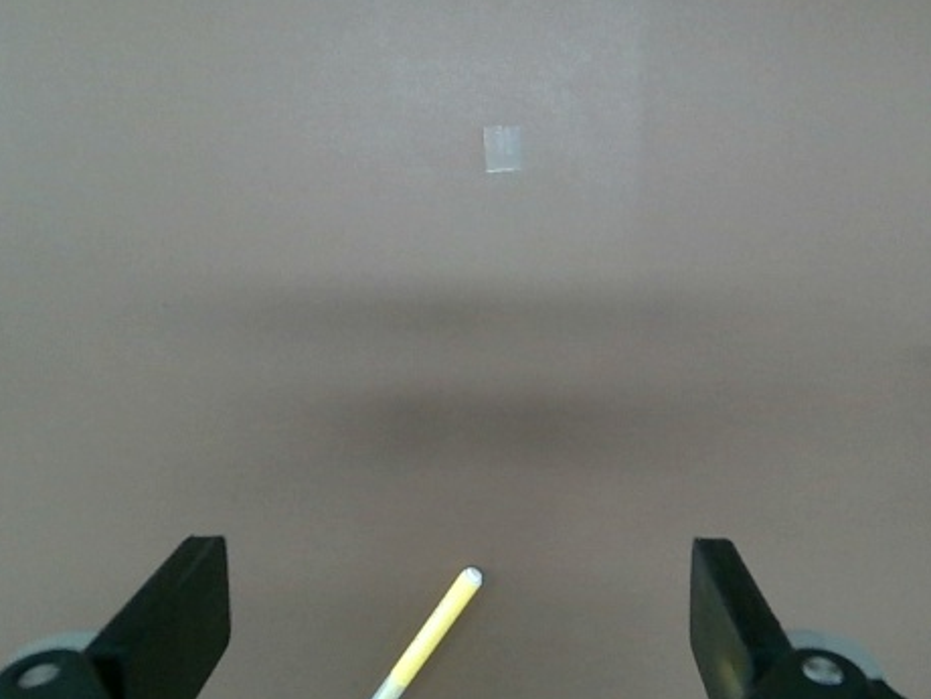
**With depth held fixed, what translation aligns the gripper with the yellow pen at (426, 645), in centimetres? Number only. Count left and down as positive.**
(+5.0, +24.3)

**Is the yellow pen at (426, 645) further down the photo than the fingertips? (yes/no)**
yes

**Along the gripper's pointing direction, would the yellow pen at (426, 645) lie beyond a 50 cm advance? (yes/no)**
no

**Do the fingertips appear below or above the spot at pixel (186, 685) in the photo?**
above

